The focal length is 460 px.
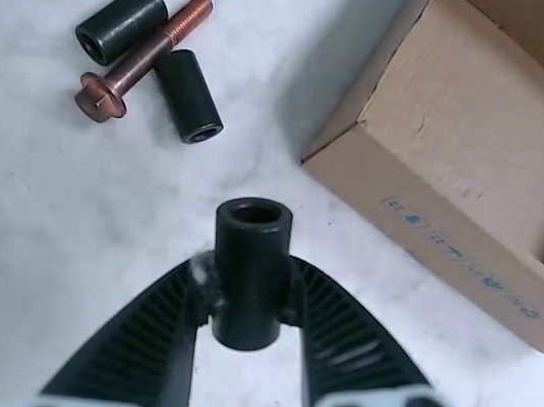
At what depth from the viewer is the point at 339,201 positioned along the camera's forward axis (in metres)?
0.202

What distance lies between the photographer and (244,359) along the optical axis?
17.4 cm

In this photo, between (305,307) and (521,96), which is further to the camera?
(521,96)

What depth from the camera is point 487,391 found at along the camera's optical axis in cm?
20.1

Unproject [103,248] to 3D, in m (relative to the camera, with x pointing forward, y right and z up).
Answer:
(0.169, -0.062, -0.016)

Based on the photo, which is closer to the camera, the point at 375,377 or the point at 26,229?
the point at 375,377

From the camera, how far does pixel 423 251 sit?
0.643ft

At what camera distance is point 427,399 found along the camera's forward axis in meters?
0.081

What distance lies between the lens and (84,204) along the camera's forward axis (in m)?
0.172

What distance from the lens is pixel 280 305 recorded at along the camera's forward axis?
0.120 meters

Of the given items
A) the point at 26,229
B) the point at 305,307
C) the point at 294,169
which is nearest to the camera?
the point at 305,307

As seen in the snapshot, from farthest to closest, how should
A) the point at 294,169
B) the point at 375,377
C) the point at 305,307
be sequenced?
the point at 294,169 > the point at 305,307 > the point at 375,377

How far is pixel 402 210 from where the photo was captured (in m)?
0.180

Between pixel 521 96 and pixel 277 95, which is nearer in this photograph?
pixel 277 95

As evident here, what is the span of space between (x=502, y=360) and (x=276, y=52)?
0.562ft

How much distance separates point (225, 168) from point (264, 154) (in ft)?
0.060

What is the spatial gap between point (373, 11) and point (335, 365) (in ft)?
0.648

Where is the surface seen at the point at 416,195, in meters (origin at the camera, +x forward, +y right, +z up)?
(0.168, 0.052, 0.003)

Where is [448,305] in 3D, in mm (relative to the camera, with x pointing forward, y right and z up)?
(206, 78, -45)

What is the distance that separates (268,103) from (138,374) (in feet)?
0.466

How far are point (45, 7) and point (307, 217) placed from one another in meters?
0.136

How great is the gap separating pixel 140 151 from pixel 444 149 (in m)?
0.140

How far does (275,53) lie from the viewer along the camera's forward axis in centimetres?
21.2
